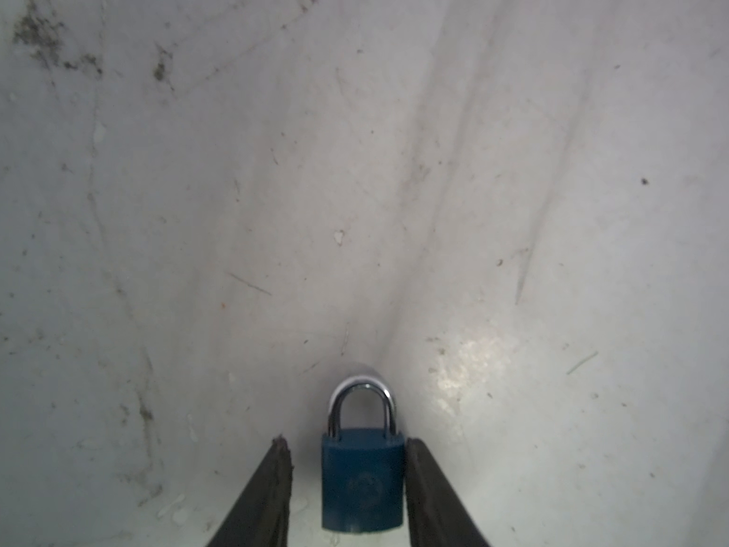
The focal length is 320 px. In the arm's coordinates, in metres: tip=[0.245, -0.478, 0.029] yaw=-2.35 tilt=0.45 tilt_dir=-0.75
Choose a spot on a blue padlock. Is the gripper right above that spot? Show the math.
Blue padlock: pixel (360, 484)
Where the gripper would land: (348, 462)
Gap right in the image ~ 0.004 m
Gap up in the image ~ -0.004 m
Image right, in the arm's axes = (cos(yaw), sin(yaw)) = (cos(-2.35), sin(-2.35)) = (-0.703, -0.711)
Image up, in the arm's axes = (-sin(yaw), cos(yaw)) = (0.711, -0.703)
Move = gap right * image right + gap up * image up = 0.004 * (-0.703, -0.711) + (-0.004) * (0.711, -0.703) = (-0.006, 0.000) m
Goal = tip + move = (0.245, -0.478) + (-0.006, 0.000) = (0.239, -0.478) m
Distance to move = sqrt((-0.006)**2 + 0.000**2) = 0.006 m
Lined up (within 0.02 m)? 0.006 < 0.02, so yes
